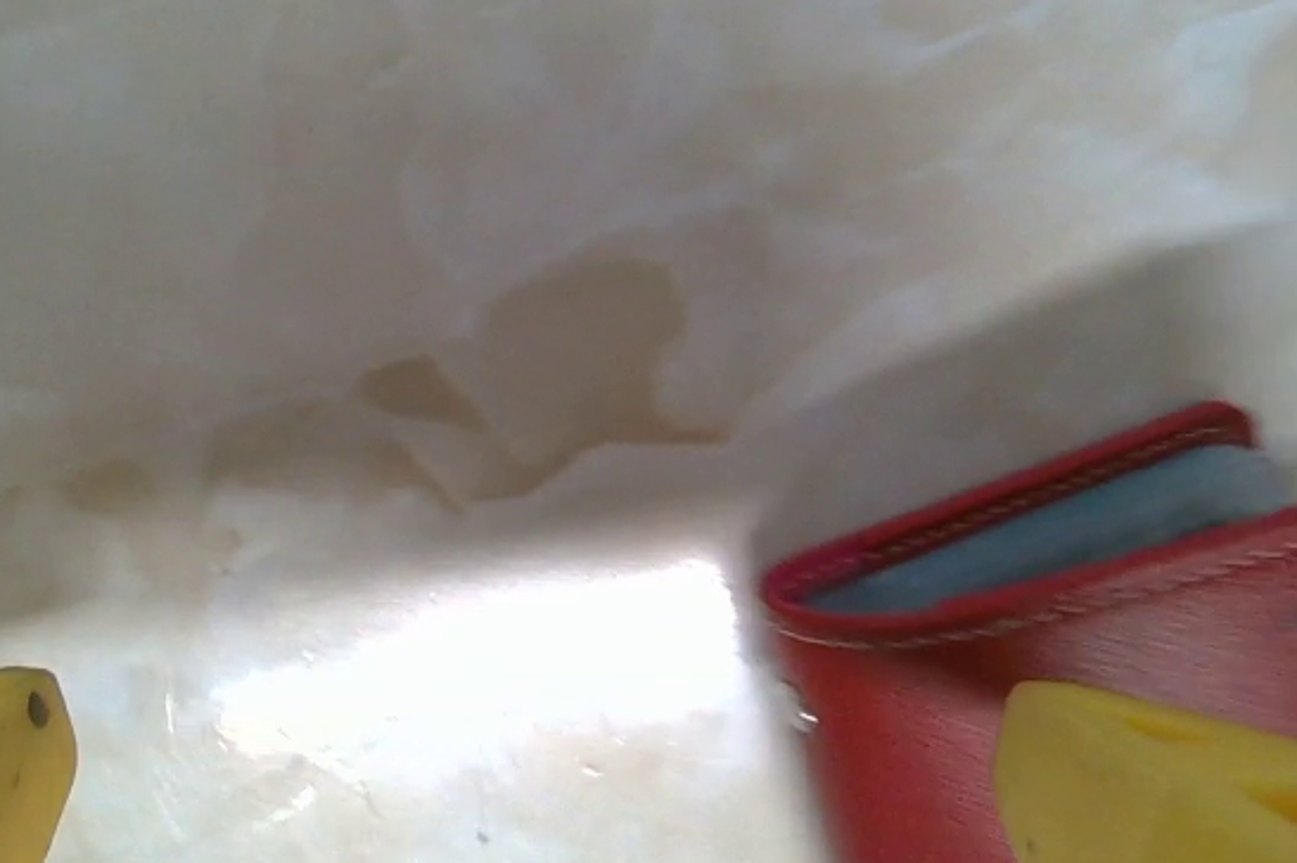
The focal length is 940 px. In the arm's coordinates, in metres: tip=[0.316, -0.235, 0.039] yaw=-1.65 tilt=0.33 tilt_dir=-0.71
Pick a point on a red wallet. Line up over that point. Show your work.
Red wallet: at (1186, 624)
Spot straight below the gripper: (492, 612)
Error right in the image: about 0.070 m
Error up in the image: about 0.008 m
Image right, in the arm's axes = (cos(yaw), sin(yaw)) = (cos(-1.65), sin(-1.65)) = (-0.079, -0.997)
Image up, in the arm's axes = (-sin(yaw), cos(yaw)) = (0.997, -0.079)
Move = error right * image right + error up * image up = 0.070 * (-0.079, -0.997) + 0.008 * (0.997, -0.079) = (0.002, -0.070) m
Target = tip + move = (0.316, -0.235) + (0.002, -0.070) = (0.318, -0.305) m
Length of the move = sqrt(0.002^2 + (-0.070)^2) = 0.070 m
Lined up to begin with (within 0.02 m)? 0.070 >= 0.02, so no
